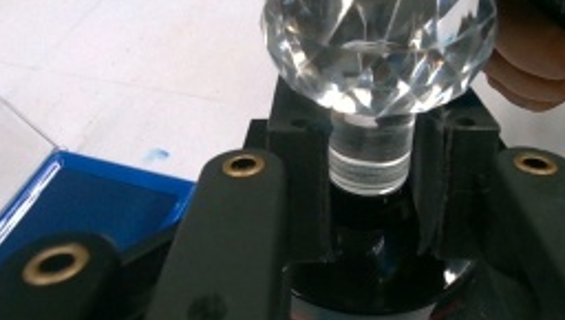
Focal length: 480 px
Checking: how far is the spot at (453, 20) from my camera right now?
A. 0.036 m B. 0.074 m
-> B.
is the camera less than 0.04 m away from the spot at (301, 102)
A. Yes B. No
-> B.
